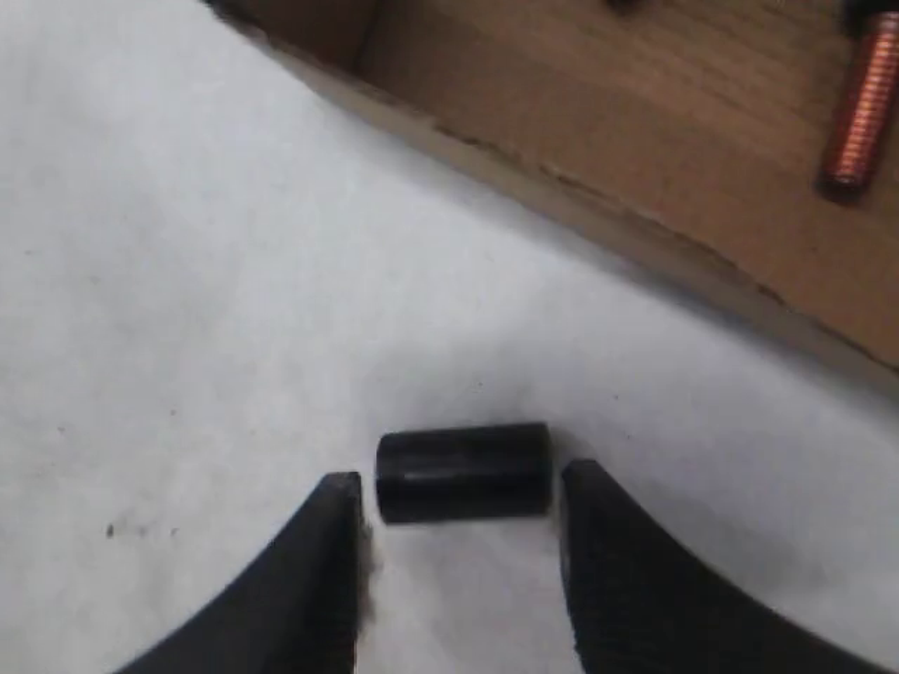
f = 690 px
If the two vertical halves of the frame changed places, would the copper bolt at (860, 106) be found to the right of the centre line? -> no
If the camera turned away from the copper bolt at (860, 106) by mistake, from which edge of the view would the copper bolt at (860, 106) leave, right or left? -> right
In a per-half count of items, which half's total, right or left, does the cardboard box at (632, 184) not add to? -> left
